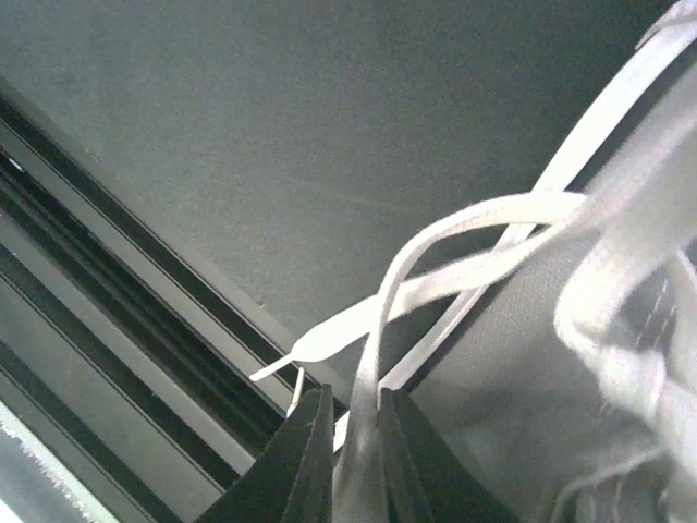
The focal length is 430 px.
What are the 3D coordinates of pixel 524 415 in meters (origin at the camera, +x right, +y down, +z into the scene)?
(0.052, 0.044, 0.123)

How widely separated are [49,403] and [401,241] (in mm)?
143

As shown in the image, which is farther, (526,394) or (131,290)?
(131,290)

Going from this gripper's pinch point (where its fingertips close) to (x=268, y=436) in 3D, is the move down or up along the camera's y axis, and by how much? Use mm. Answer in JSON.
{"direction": "down", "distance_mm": 25}

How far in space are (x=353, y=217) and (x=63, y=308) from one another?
0.111 meters

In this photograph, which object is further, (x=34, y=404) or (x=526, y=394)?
(x=34, y=404)

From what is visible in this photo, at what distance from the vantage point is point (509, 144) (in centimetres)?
12.0

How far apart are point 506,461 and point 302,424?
79 mm

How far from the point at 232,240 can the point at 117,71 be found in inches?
2.74

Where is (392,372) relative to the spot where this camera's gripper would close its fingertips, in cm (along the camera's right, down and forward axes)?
(1.2, 0.0, 3.3)

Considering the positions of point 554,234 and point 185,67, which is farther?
point 185,67

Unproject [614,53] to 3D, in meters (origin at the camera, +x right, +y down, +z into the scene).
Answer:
(0.072, -0.056, 0.112)

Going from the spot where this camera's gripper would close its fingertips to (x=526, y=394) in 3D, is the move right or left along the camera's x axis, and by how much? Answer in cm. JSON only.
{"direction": "right", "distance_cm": 5.0}

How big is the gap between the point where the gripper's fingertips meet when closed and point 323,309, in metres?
0.044

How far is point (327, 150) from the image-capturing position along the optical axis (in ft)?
0.427

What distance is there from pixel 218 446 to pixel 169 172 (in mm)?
94

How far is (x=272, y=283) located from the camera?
0.137 m

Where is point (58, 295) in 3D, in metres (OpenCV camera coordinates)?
(-0.103, 0.012, 0.153)

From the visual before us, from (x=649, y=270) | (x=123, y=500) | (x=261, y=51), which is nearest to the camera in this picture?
(x=649, y=270)

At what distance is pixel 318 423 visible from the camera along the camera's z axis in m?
0.083

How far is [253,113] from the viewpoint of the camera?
0.134 meters

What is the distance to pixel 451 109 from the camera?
0.122 meters

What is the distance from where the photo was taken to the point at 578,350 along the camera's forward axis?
117 mm

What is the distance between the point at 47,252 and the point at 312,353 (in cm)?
10.3

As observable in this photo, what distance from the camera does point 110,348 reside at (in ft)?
0.492

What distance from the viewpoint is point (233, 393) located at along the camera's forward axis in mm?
144

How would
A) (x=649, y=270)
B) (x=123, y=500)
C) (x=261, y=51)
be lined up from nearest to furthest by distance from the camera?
(x=649, y=270) < (x=261, y=51) < (x=123, y=500)
